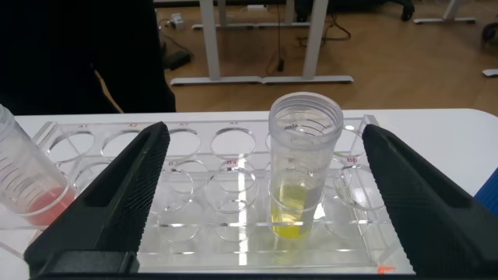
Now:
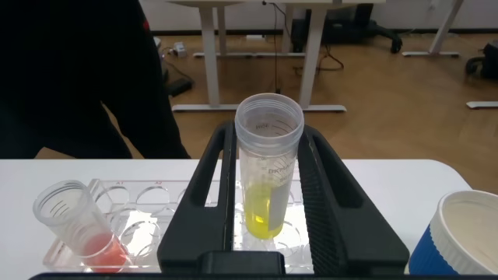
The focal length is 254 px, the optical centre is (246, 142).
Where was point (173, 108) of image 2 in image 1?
[172, 82]
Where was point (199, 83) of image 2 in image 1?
[198, 56]
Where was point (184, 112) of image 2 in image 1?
[183, 85]
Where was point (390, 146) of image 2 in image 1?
hidden
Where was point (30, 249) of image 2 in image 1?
out of view
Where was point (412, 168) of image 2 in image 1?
[446, 117]
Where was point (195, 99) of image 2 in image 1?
[195, 72]
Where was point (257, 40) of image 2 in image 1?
[258, 9]
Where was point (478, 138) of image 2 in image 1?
[495, 108]
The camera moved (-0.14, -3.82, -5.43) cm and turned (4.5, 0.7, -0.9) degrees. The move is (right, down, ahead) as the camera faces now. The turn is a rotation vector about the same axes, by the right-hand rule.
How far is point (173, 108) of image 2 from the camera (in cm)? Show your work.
Same point in image 1: (172, 82)
Lens distortion: small
Corrected for the turn = (172, 82) rotated by (-4.5, -0.7, 0.9) degrees = (171, 101)
Shift in y = 101 - 108 = -7 px, too small to triangulate
Estimated depth: about 170.1 cm
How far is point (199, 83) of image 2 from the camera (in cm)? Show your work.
Same point in image 1: (198, 56)
Lens distortion: small
Corrected for the turn = (198, 56) rotated by (-4.5, -0.7, 0.9) degrees = (197, 77)
Shift in y = 77 - 83 = -6 px, too small to triangulate
Estimated depth: about 202.2 cm
